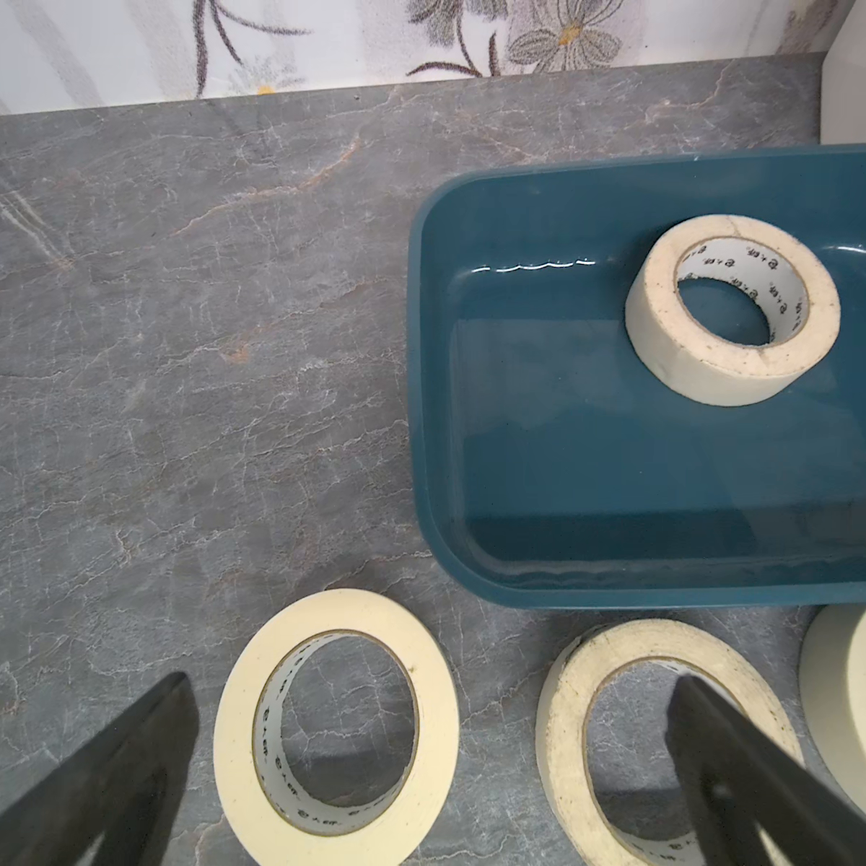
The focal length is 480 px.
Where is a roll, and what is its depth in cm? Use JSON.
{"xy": [300, 831], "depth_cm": 21.2}
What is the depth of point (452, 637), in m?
0.271
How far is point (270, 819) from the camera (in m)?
0.214
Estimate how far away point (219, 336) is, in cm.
35.7
